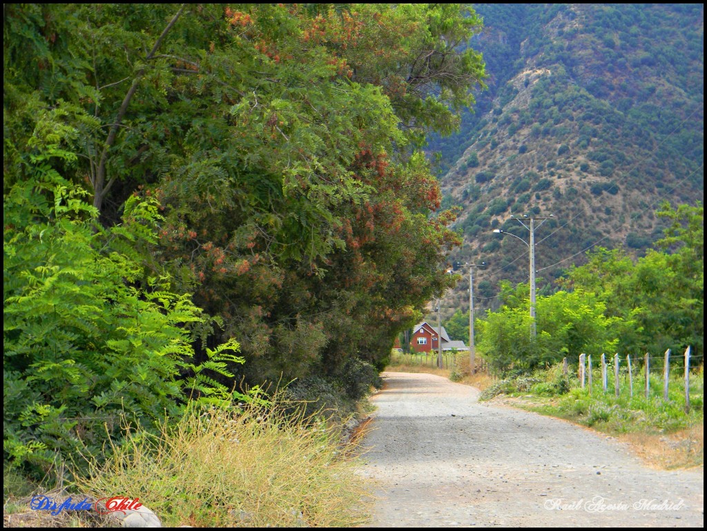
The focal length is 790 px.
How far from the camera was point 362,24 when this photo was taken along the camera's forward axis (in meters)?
18.8

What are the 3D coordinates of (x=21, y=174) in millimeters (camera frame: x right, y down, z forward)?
(-4073, -1121, 9656)

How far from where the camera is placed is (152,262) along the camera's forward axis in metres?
10.6

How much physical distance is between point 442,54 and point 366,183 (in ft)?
27.2

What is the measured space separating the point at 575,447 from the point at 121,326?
10361mm

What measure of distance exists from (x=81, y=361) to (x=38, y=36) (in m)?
3.38

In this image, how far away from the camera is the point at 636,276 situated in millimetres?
46469

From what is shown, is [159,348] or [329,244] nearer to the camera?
[159,348]

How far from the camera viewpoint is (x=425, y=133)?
25.2 meters

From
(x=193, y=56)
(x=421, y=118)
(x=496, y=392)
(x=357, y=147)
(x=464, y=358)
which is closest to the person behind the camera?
(x=193, y=56)

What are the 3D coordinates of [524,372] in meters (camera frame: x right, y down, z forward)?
(7.57, 4.73, 34.94)

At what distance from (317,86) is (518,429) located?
11696 millimetres

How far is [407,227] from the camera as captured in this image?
20938mm

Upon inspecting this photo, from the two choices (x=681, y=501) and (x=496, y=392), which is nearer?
(x=681, y=501)

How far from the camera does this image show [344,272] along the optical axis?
1847cm

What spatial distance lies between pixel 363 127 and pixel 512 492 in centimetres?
643

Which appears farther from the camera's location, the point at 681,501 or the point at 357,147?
the point at 357,147

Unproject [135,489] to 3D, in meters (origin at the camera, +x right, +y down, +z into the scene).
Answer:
(-2.04, 2.10, 7.38)

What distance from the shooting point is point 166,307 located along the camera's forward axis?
984 cm

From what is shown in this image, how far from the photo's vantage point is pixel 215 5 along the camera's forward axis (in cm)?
1037

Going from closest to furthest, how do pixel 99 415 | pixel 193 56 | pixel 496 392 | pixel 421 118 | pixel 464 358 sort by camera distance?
pixel 99 415 → pixel 193 56 → pixel 421 118 → pixel 496 392 → pixel 464 358

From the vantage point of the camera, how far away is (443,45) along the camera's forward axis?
24156 mm

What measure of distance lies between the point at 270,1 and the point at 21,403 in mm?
5060
